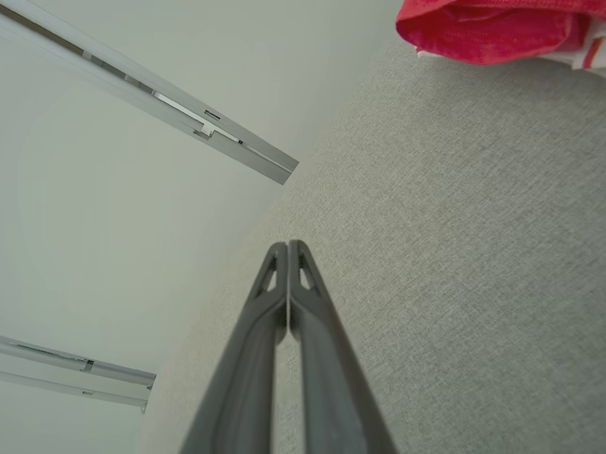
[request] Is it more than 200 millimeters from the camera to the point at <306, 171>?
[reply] Yes.
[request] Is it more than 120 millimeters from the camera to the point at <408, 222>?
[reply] Yes.
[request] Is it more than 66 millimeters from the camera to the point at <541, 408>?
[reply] Yes.
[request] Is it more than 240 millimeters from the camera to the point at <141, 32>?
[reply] Yes.
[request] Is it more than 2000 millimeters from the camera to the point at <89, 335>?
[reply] No.
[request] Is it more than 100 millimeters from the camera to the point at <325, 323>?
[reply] No.
